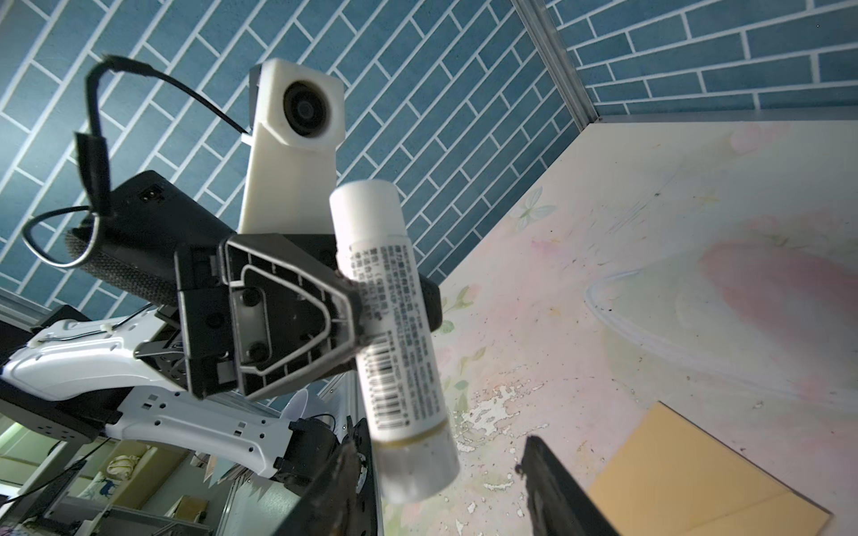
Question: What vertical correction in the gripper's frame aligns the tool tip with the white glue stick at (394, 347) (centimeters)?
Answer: 3.1 up

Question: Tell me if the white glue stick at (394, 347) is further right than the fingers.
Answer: Nope

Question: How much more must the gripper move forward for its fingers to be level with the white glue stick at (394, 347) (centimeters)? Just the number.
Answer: 1.0

